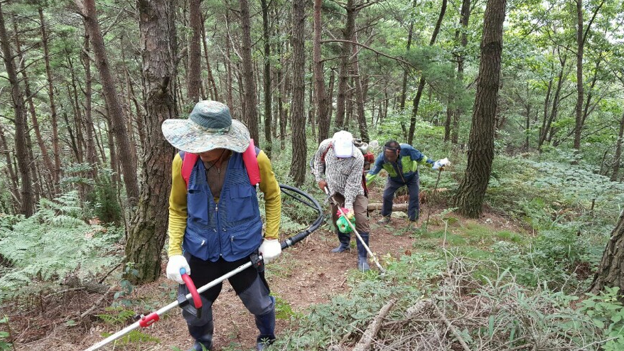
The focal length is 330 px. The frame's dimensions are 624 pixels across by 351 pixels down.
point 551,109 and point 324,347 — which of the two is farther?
point 551,109

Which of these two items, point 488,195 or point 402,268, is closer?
point 402,268

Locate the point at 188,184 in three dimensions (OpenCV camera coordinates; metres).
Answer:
(-0.96, 0.07, 2.55)

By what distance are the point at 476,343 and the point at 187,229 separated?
237 centimetres

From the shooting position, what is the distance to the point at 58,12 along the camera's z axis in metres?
12.3

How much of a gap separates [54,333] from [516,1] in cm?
1785

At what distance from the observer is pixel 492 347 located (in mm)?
2408

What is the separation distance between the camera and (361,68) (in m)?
19.9

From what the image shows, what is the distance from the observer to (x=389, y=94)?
28.0 m

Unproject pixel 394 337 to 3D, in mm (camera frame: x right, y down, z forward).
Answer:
(639, 1264, 2574)

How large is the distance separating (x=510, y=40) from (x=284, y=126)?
14972 millimetres

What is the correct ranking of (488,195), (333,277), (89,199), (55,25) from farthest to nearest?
(55,25)
(488,195)
(89,199)
(333,277)

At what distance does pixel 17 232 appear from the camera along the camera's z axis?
3986 millimetres

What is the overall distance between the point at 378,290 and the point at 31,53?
1959 centimetres

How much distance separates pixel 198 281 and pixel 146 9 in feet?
10.1

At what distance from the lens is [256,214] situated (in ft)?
9.20

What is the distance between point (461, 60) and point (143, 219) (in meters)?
9.33

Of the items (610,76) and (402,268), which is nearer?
(402,268)

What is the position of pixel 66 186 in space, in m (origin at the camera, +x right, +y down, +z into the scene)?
(-11.58, 0.52, 15.39)

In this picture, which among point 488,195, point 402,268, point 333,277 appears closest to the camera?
point 402,268

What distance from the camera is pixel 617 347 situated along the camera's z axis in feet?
7.60

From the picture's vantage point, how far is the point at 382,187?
10897 millimetres

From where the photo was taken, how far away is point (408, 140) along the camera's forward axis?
12.6 m
